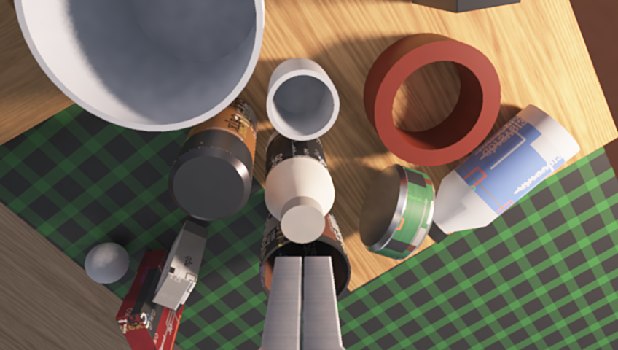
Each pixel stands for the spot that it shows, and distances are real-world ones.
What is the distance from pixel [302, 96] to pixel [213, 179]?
14.8 cm.
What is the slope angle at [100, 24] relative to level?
88 degrees.
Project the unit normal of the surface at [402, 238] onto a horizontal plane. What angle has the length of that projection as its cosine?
86 degrees.
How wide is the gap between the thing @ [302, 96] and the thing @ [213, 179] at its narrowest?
1.8 cm.
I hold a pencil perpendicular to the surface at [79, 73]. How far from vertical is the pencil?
90 degrees.
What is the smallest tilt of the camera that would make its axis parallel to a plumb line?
26 degrees.
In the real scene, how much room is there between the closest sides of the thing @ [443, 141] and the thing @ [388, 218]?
0.7 cm.
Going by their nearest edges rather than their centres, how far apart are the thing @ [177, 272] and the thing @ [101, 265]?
4.0 cm.
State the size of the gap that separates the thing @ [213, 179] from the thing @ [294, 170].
1.4 cm.
